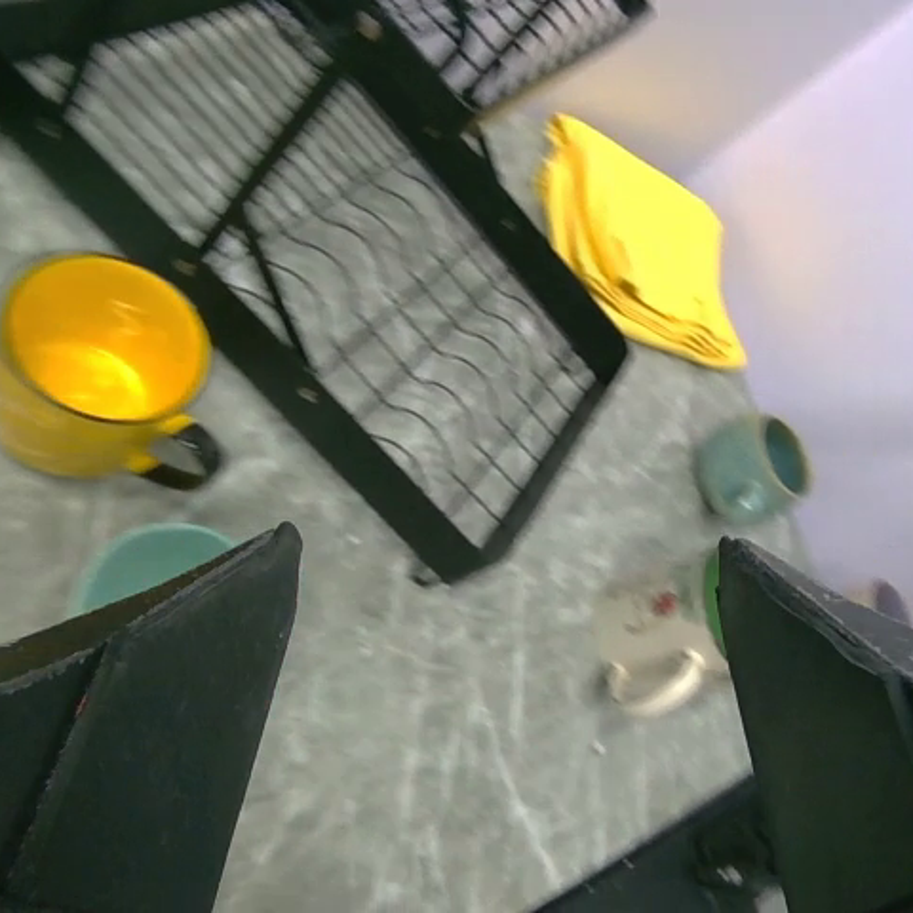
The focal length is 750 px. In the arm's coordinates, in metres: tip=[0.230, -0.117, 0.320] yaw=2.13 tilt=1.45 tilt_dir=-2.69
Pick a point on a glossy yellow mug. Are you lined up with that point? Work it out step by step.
Glossy yellow mug: pixel (101, 352)
Going straight down, the gripper lands at: (97, 741)
Error right in the image ≈ -0.058 m
Error up in the image ≈ 0.188 m
Image right, in the arm's axes = (cos(yaw), sin(yaw)) = (cos(2.13), sin(2.13)) = (-0.531, 0.848)
Image up, in the arm's axes = (-sin(yaw), cos(yaw)) = (-0.848, -0.531)
Move = error right * image right + error up * image up = -0.058 * (-0.531, 0.848) + 0.188 * (-0.848, -0.531) = (-0.129, -0.149) m
Target = tip + move = (0.230, -0.117) + (-0.129, -0.149) = (0.101, -0.266) m
Length of the move = sqrt((-0.129)^2 + (-0.149)^2) = 0.197 m
Lined up (within 0.02 m)? 0.197 >= 0.02, so no
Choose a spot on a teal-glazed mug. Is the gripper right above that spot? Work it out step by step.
Teal-glazed mug: pixel (155, 552)
Going straight down, the gripper lands at: (97, 741)
Error right in the image ≈ -0.008 m (measured parallel to the ground, though from here the point appears right of the landing spot)
Error up in the image ≈ 0.081 m
Image right, in the arm's axes = (cos(yaw), sin(yaw)) = (cos(2.13), sin(2.13)) = (-0.531, 0.848)
Image up, in the arm's axes = (-sin(yaw), cos(yaw)) = (-0.848, -0.531)
Move = error right * image right + error up * image up = -0.008 * (-0.531, 0.848) + 0.081 * (-0.848, -0.531) = (-0.064, -0.050) m
Target = tip + move = (0.230, -0.117) + (-0.064, -0.050) = (0.166, -0.167) m
Length of the move = sqrt((-0.064)^2 + (-0.050)^2) = 0.081 m
Lined up (within 0.02 m)? 0.081 >= 0.02, so no
